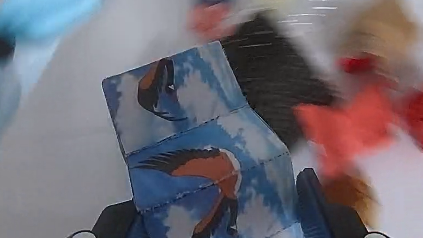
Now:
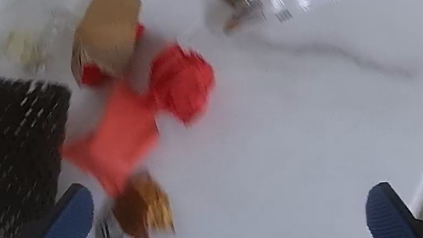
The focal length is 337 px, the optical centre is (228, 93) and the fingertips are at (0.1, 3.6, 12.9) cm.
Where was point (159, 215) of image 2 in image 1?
[368, 213]
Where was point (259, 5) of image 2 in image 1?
out of view
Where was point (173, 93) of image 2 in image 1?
out of view
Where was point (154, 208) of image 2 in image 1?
[368, 204]
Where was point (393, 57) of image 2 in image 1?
out of view
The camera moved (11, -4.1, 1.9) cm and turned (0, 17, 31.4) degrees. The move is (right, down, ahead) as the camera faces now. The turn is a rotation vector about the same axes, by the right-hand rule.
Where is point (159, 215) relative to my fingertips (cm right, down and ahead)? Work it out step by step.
In image 1: (368, 213)
Lens distortion: too large to triangulate
Depth by eye ≈ 20.6 cm
Right of the camera ≈ -4.5 cm
Down from the camera ≈ 7.9 cm
Offset = (right, down, depth) - fingertips = (-4.5, 7.9, 20.6) - (0.1, 3.6, 12.9) = (-4.6, 4.3, 7.7) cm
Between the fingers? no
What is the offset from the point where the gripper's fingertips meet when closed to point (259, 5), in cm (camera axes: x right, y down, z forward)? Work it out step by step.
In image 1: out of view, so can't triangulate
Depth by eye ≈ 25.0 cm
Right of the camera ≈ 2.3 cm
Down from the camera ≈ -6.7 cm
Offset = (right, down, depth) - fingertips = (2.3, -6.7, 25.0) - (0.1, 3.6, 12.9) = (2.2, -10.3, 12.1) cm
Between the fingers? no
